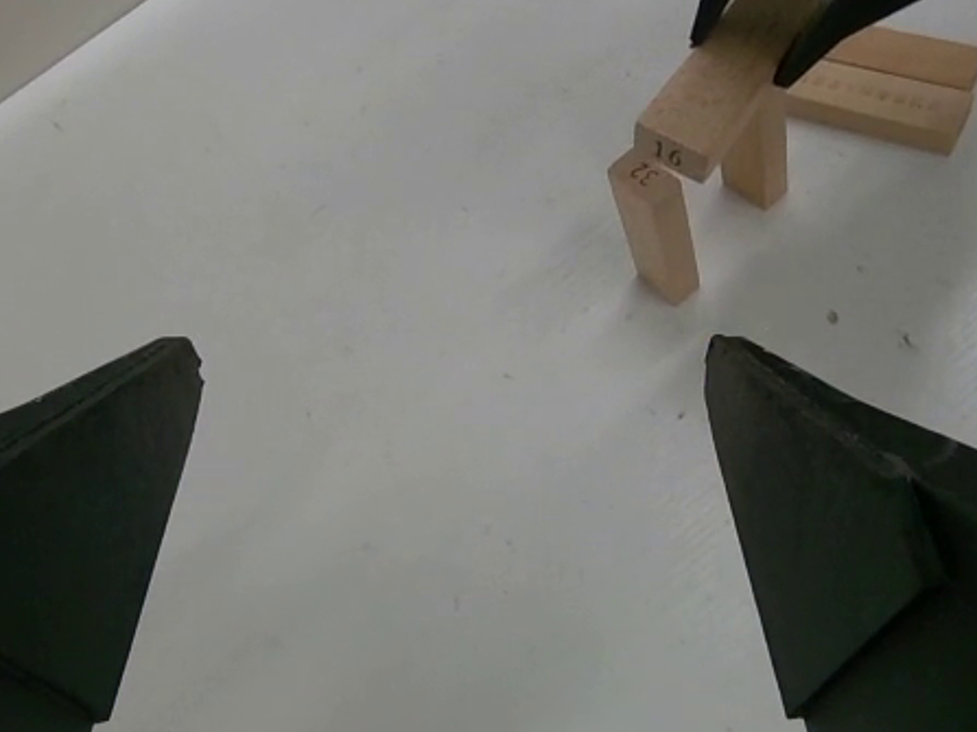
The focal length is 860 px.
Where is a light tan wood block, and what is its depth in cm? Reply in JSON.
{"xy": [650, 195], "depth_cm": 29.9}
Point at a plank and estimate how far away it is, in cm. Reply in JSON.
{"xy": [862, 101], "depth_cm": 36.3}
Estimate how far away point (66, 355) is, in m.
0.446
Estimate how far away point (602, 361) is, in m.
0.352
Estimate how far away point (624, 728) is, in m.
0.279
